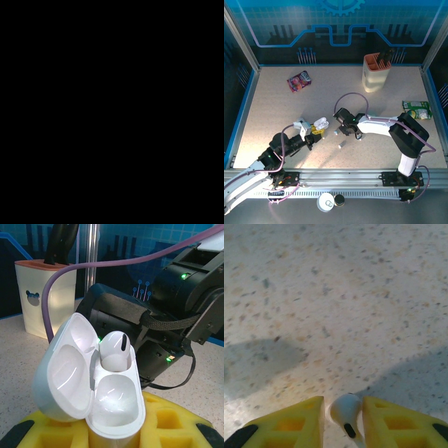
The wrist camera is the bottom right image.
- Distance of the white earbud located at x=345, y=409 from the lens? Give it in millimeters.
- about 98 millimeters
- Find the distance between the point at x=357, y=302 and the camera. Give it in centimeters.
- about 10.6 centimeters
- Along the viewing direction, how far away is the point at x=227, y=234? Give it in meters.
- about 0.092 meters
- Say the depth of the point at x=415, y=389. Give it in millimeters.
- about 116 millimeters
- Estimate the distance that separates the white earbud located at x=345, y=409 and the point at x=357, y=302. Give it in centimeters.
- about 6.0 centimeters
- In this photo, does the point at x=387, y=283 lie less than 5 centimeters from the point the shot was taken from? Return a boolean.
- false
